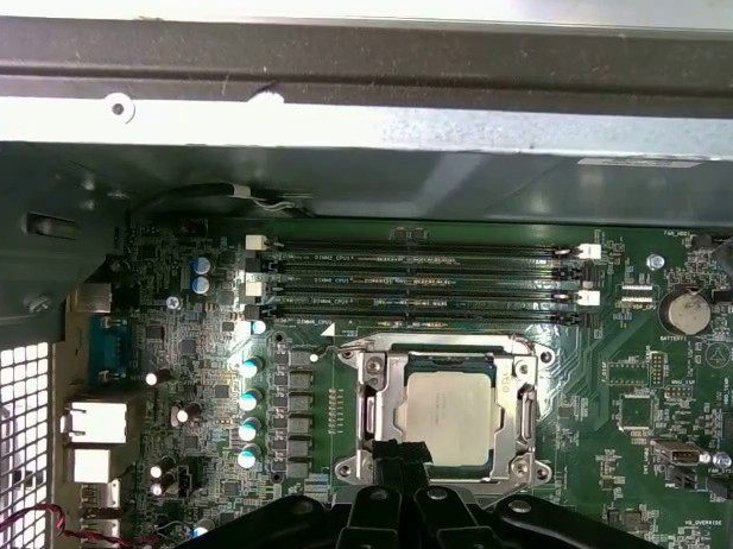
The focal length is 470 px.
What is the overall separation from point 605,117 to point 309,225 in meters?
0.161

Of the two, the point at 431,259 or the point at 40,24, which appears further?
the point at 431,259

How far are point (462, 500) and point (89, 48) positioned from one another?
4.65 inches

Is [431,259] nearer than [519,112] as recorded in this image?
No

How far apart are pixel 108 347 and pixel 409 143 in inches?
7.54

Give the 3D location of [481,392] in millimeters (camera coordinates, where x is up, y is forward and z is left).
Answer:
(-54, 213, -53)

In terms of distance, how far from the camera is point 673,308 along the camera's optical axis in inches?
8.55

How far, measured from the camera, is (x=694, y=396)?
223mm

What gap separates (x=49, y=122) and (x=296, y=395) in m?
0.165

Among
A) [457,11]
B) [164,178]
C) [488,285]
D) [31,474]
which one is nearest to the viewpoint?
[457,11]

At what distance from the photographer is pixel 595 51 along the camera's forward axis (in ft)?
0.236

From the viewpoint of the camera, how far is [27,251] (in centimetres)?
13.4

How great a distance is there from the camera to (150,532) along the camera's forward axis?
0.216m

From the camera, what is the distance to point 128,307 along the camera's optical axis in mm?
215

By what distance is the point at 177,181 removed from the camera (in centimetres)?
15.7

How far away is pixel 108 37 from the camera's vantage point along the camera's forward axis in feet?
0.234

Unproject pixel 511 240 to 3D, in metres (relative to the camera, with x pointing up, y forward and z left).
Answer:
(0.016, 0.221, -0.068)

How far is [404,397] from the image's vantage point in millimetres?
214

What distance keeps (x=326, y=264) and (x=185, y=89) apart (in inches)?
5.89

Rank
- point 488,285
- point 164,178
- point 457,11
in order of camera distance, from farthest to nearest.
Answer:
point 488,285, point 164,178, point 457,11

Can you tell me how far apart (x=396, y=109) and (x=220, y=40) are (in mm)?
29

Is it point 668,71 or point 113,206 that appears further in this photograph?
point 113,206

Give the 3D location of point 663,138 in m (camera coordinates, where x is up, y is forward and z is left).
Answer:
(0.022, 0.074, -0.047)
